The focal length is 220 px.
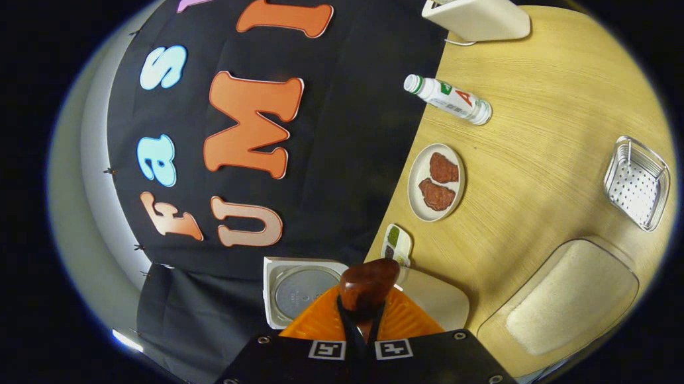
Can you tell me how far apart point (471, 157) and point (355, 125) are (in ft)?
1.311

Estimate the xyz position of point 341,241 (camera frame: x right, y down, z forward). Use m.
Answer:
(-0.005, 0.261, 0.966)

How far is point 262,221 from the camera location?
2.744 ft

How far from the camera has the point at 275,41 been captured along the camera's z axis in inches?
18.76

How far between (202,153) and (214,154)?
54mm

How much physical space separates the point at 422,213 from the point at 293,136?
0.480m

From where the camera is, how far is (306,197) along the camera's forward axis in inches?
31.54

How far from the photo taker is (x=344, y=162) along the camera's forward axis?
74.5 cm

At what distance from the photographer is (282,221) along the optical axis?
2.782ft

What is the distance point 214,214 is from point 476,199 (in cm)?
91.3

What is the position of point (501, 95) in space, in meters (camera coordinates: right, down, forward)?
(0.325, -0.228, 0.303)

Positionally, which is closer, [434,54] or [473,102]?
[473,102]

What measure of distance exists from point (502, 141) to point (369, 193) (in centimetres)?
56.6

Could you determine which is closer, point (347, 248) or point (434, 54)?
point (434, 54)

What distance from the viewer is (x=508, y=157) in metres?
0.305

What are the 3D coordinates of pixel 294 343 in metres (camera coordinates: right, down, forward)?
(-0.022, 0.071, 0.066)

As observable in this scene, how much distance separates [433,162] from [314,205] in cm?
48.4

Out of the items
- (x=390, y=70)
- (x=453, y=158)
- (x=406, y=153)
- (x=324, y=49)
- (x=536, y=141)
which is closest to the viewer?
(x=536, y=141)

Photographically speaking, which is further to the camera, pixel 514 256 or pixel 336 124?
pixel 336 124

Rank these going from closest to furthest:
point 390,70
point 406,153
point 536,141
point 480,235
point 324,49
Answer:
point 536,141 → point 480,235 → point 324,49 → point 390,70 → point 406,153

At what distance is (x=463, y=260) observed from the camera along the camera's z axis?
39.0 centimetres

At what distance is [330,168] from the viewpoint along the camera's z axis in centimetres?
74.9

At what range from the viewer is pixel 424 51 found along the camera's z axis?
0.544 m
